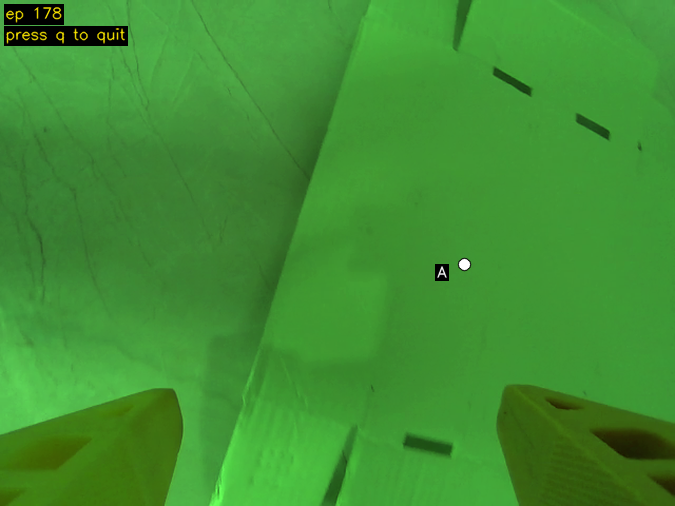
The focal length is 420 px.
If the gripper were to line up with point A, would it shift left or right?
Right.
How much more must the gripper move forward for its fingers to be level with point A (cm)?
8.1 centimetres.
